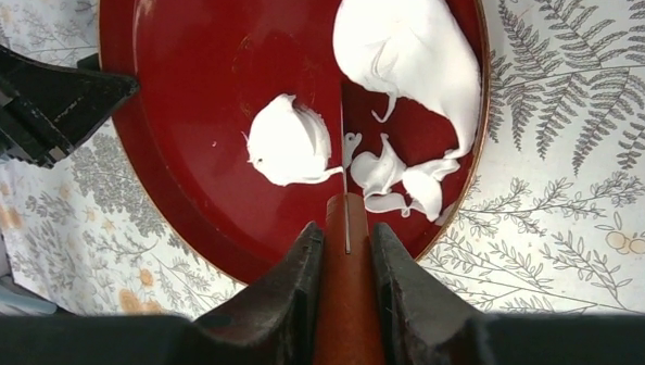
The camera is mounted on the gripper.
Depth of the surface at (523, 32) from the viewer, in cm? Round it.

23 centimetres

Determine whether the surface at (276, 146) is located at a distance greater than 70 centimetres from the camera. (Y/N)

N

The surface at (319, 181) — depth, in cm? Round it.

32 centimetres

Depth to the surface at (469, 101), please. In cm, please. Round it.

24 centimetres

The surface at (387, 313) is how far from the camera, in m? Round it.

0.08 metres

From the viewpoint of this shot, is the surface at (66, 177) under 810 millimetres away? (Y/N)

Y

